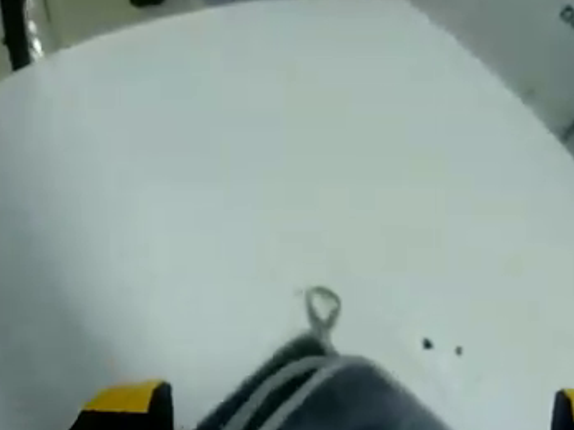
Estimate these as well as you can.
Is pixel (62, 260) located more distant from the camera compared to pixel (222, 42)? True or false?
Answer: false
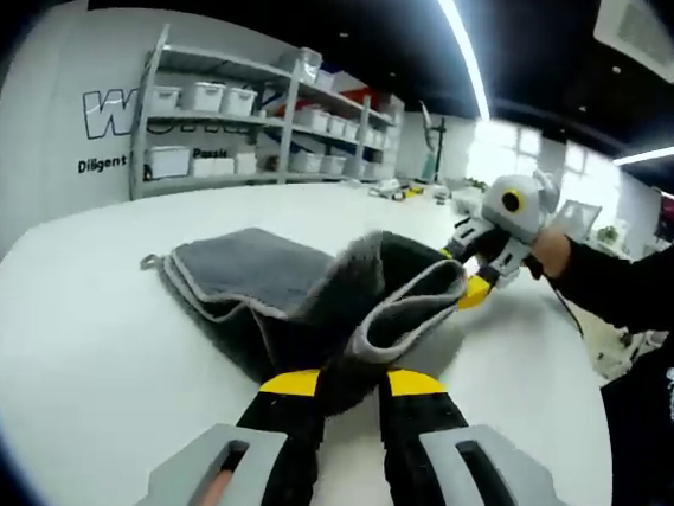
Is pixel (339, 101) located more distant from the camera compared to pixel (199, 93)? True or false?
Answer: true
